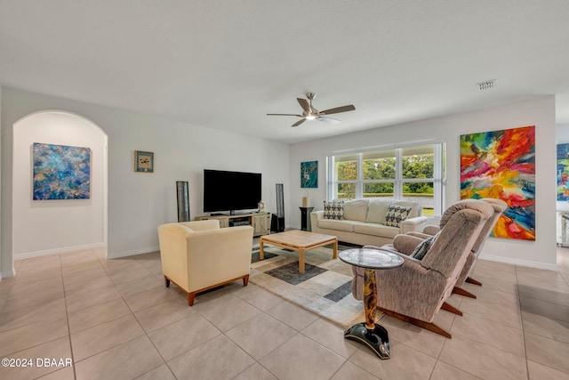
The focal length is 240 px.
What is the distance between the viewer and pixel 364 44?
7.43ft

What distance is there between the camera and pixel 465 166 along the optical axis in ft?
13.9

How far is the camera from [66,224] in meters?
4.50

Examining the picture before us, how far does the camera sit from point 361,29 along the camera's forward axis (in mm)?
2064

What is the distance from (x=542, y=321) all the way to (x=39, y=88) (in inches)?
256

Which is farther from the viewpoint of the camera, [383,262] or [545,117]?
[545,117]

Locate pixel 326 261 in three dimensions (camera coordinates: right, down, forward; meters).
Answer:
(0.70, 1.18, 3.92)

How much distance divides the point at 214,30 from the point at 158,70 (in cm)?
113

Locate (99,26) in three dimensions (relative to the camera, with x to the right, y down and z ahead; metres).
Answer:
(-1.61, -1.42, 2.04)

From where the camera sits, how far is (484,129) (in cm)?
409

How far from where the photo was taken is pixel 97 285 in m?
3.01

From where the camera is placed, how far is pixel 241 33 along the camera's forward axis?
2.12m

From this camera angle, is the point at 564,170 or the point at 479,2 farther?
the point at 564,170

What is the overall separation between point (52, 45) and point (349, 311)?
12.9ft

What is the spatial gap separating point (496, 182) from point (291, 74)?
3.86 m

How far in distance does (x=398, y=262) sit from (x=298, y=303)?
1.20 meters

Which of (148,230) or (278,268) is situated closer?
(278,268)

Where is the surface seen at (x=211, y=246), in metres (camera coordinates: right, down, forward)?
(-0.79, 0.60, 2.54)

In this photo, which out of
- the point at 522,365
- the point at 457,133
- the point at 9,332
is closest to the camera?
the point at 522,365

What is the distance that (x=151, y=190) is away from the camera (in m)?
4.57

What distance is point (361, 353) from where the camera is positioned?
1767mm

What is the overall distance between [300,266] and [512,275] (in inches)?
119

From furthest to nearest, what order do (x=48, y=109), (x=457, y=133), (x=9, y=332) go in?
1. (x=457, y=133)
2. (x=48, y=109)
3. (x=9, y=332)
